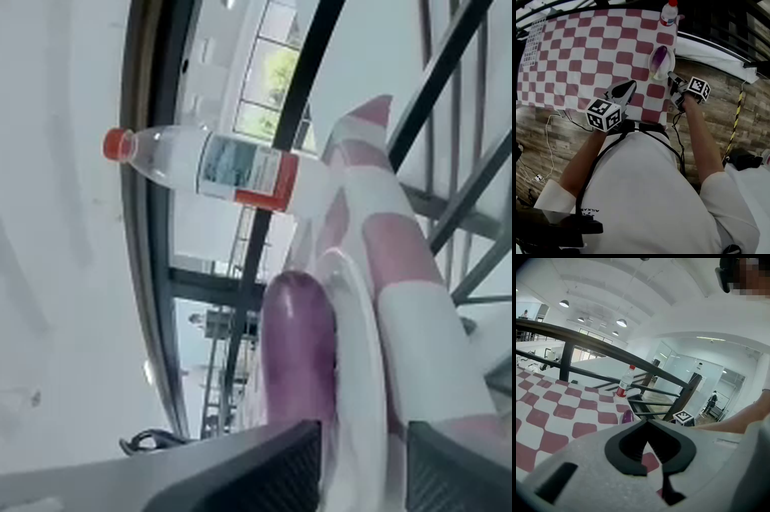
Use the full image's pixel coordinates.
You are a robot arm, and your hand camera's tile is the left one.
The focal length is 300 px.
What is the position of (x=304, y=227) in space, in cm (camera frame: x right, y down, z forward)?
(6.3, -3.8, 40.8)

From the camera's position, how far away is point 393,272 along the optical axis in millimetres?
163

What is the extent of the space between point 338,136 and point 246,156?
112 millimetres

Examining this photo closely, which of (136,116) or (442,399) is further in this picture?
(136,116)

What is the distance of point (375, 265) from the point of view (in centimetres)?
17.5

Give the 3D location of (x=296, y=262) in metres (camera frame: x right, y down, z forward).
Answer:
(0.055, 0.008, 0.431)

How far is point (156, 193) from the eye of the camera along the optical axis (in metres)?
0.56

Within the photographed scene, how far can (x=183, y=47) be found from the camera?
0.40 meters

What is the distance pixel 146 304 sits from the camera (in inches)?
30.09

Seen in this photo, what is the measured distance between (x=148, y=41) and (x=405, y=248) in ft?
1.42

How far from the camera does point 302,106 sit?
1.438 feet

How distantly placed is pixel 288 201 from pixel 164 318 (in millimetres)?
601

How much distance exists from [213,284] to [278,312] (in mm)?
588

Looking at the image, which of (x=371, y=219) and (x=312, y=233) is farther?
(x=312, y=233)

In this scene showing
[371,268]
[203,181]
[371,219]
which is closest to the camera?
[371,268]

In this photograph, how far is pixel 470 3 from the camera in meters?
0.29

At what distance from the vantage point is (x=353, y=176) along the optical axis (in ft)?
0.85
